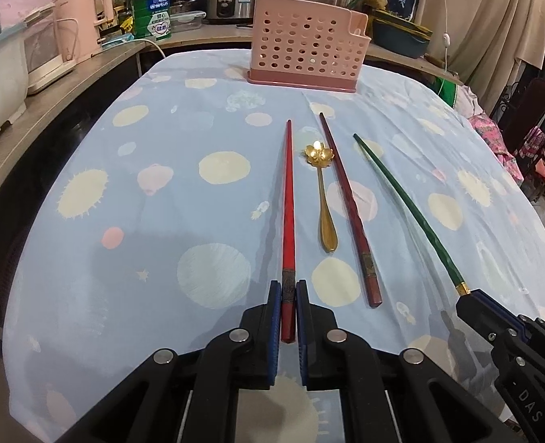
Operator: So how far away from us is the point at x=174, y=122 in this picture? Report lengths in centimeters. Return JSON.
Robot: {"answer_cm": 25.7}
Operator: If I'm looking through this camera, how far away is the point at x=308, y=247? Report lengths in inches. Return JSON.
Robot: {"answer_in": 6.7}
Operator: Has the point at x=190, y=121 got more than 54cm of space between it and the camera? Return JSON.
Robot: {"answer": false}
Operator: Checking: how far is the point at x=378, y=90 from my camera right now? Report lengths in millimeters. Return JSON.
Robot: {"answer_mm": 385}
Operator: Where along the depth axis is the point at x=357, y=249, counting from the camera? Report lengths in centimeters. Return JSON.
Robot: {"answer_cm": 17.2}
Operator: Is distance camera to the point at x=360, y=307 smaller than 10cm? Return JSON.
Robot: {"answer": false}
